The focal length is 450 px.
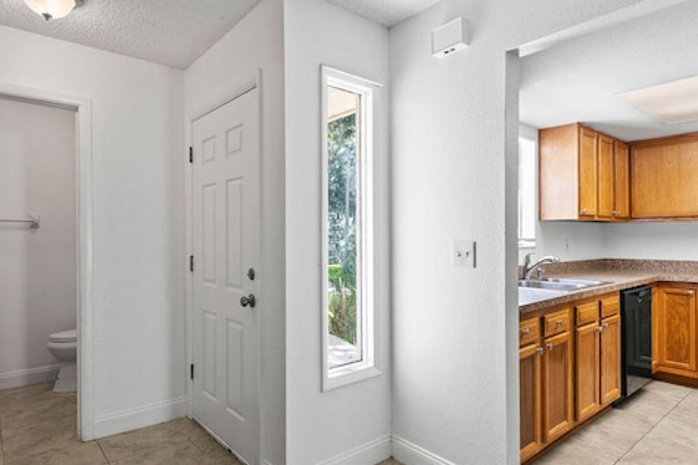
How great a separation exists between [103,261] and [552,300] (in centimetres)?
259

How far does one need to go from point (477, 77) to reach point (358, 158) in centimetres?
71

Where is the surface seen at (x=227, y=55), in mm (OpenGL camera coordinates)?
(-678, 984, -2531)

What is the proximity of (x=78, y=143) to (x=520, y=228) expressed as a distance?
333 centimetres

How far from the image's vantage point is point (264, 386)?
2176 millimetres

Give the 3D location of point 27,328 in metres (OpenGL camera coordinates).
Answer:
(-2.61, -0.79, -3.59)

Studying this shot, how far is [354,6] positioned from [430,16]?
1.25ft

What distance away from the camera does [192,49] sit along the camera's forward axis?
273cm

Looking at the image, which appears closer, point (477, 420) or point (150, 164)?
point (477, 420)

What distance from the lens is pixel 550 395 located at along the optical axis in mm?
2455

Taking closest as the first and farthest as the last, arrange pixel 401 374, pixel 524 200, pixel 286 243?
pixel 286 243 < pixel 401 374 < pixel 524 200

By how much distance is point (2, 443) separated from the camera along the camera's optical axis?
2.53 metres

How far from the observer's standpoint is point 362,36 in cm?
238

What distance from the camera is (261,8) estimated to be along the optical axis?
2.22m

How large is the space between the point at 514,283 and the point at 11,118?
3886 mm

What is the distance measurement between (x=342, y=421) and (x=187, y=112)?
2.16 metres

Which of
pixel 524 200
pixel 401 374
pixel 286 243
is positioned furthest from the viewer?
pixel 524 200

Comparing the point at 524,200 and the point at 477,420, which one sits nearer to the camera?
the point at 477,420

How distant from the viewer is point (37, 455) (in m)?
2.41

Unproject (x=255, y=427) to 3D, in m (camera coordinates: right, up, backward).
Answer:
(-0.48, -1.00, -2.28)

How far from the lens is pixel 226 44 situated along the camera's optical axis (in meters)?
2.55

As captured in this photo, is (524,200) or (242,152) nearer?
(242,152)

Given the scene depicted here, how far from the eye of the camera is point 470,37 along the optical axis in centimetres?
210
